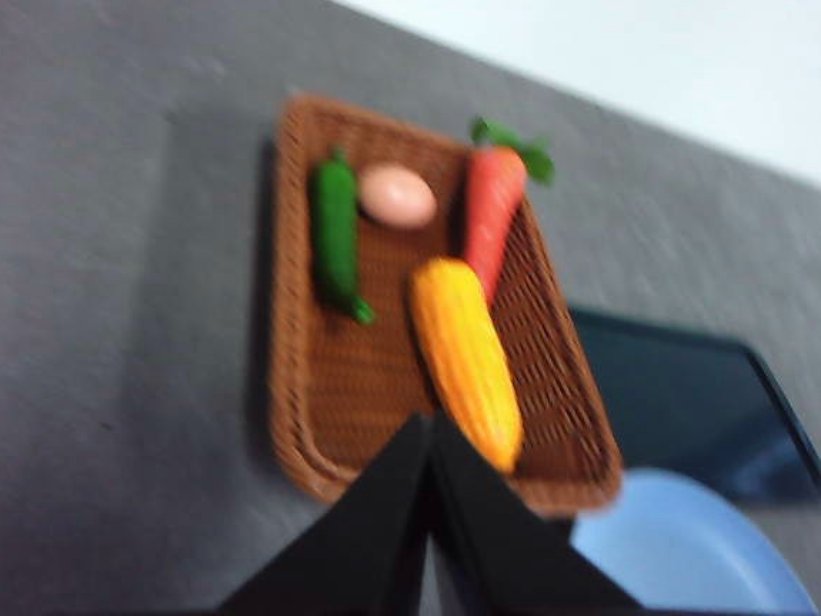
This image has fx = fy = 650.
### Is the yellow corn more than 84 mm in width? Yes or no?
No

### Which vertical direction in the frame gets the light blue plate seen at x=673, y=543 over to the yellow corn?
up

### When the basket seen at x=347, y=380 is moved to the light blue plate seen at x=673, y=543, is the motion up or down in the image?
down

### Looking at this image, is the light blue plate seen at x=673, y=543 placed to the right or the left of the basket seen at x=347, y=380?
right

